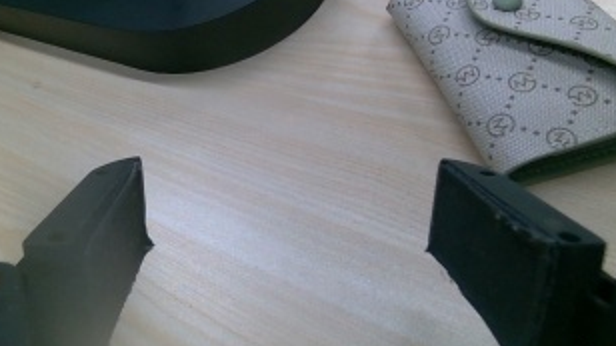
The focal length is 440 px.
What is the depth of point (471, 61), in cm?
16.4
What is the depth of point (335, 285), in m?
0.150
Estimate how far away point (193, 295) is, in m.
0.160
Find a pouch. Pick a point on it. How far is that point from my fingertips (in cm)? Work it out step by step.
Where the fingertips would meet: at (283, 183), depth ≈ 11.2 cm
Pouch: at (539, 59), depth ≈ 15.4 cm
Forward = object depth − fingertip depth = 15.4 − 11.2 = 4.2 cm
Right of the fingertips ≈ 9.5 cm
Down from the fingertips ≈ -4.2 cm
Total distance = √(forward² + right² + down²) = √(4.2² + 9.5² + (-4.2)²) = 11.2 cm
